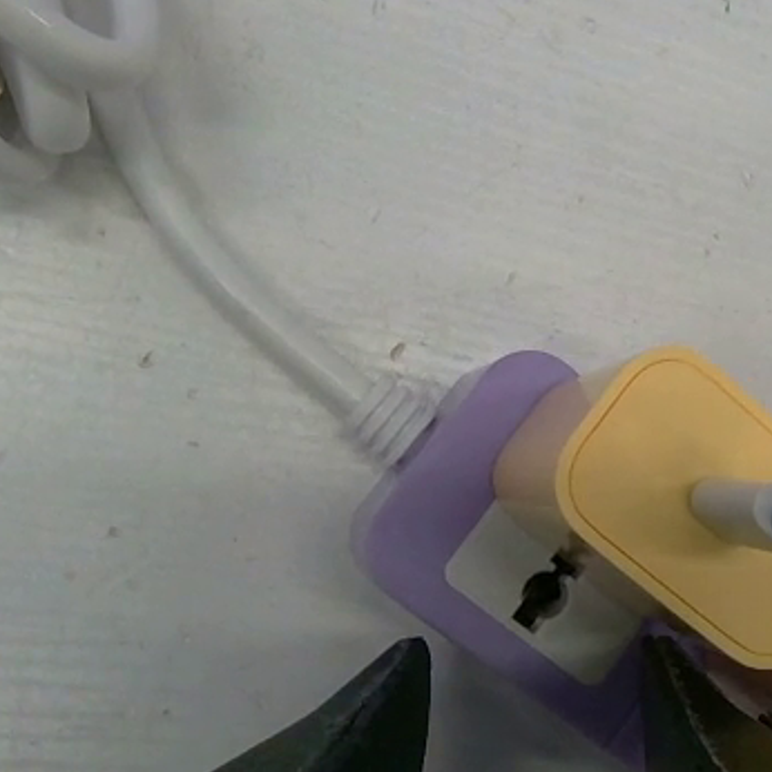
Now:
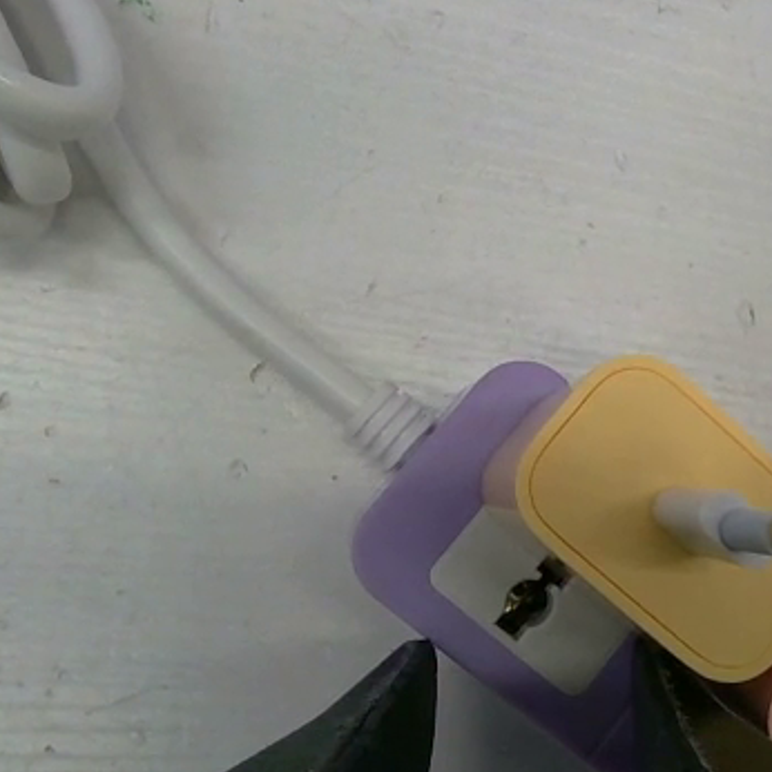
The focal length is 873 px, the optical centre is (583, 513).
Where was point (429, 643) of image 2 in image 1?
on the gripper
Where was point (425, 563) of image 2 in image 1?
moved
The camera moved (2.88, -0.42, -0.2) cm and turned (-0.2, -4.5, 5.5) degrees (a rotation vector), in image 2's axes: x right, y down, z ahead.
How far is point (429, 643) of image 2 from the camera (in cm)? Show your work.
Same point in image 1: it moves with the camera, so can't triangulate
Depth: about 14.2 cm
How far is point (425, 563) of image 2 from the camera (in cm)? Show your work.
Same point in image 1: it moved, so can't triangulate
Depth: about 13.8 cm
